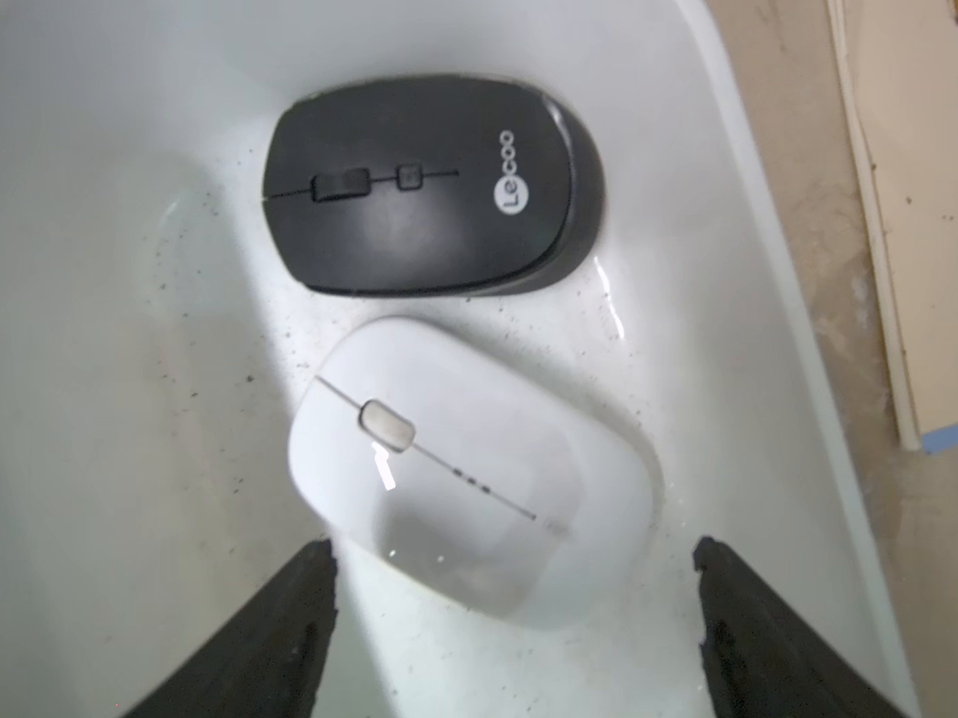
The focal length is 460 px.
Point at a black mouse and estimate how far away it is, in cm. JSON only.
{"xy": [437, 189], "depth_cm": 12.4}
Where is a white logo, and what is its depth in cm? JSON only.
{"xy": [509, 192], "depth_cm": 12.6}
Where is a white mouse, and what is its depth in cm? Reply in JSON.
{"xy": [495, 493], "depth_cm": 12.7}
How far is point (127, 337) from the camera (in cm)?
13.0
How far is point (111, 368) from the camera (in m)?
0.122
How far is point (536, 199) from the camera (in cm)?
12.8
